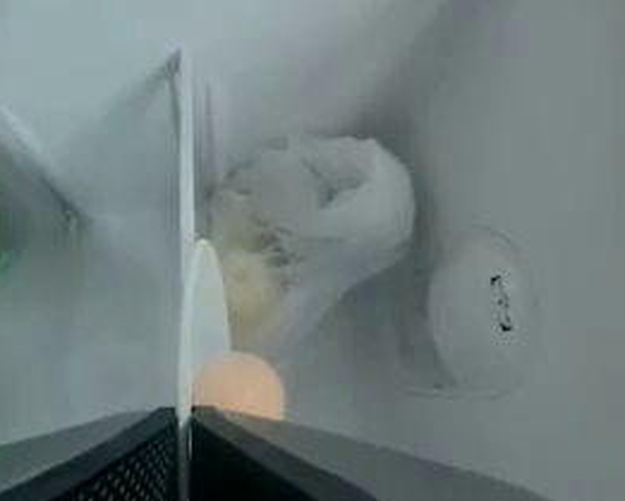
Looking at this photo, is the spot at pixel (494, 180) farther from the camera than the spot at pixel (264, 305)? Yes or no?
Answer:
no
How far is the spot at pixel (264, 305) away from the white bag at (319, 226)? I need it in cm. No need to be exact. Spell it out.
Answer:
ten centimetres
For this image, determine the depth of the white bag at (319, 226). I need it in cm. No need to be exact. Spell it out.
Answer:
thirty-three centimetres
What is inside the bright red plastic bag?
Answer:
The bag is whitish and translucent, not red.
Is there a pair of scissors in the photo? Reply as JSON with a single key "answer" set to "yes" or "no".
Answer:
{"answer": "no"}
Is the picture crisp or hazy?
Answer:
Hazy and soft
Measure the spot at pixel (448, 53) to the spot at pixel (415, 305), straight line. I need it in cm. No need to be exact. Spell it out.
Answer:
twenty-two centimetres
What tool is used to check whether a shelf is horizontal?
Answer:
A spirit level
